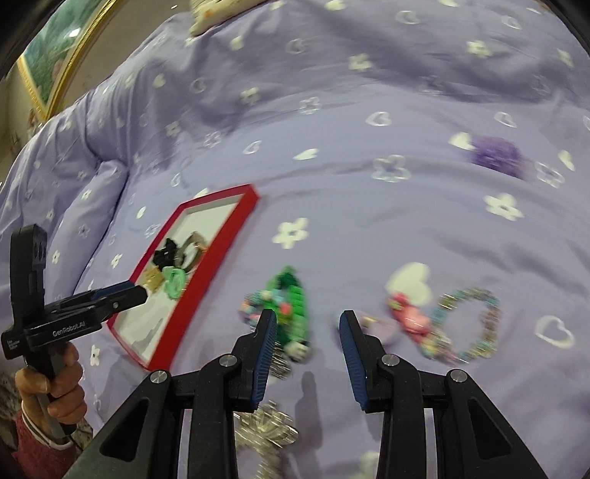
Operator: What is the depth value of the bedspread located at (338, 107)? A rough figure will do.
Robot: Around 15 in.
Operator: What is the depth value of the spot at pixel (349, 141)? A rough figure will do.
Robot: Around 13 in.
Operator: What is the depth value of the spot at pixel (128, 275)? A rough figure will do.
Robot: Around 16 in.
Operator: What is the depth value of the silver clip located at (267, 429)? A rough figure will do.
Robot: Around 5 in.
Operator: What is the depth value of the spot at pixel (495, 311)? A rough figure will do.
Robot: Around 5 in.
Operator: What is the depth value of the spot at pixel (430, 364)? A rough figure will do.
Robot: Around 5 in.
